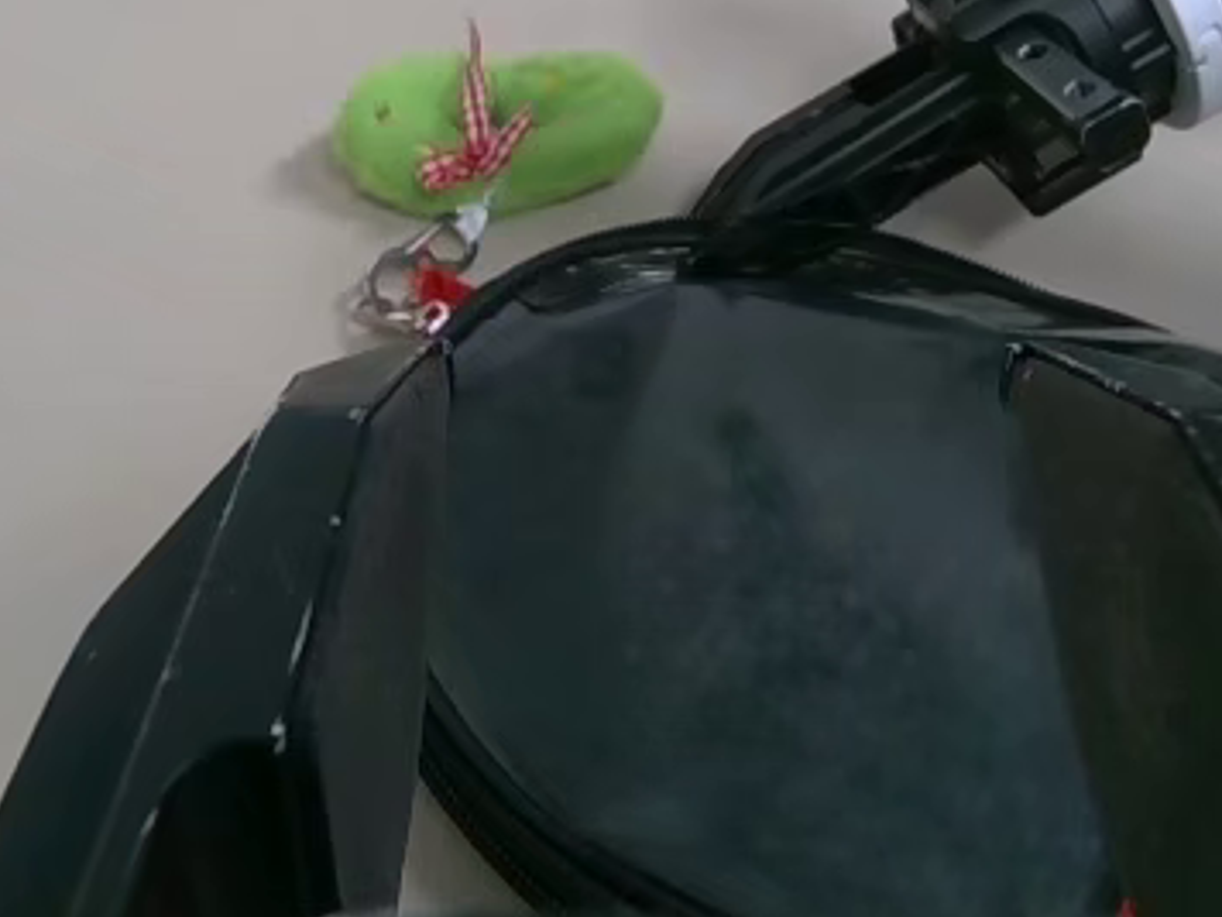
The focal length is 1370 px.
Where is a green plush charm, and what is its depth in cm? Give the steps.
Pixel: (427, 135)
Opposite edges: (333, 125), (659, 111)
Apparent size = √((659 − 333)² + (125 − 111)²) = 326 px
Physical size ≈ 7.8 cm
Depth = focal length × physical size ÷ apparent size = 1370 × 7.8 ÷ 326 = 32.8 cm
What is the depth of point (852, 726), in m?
0.23
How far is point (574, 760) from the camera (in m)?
0.23
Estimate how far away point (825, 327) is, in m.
0.29
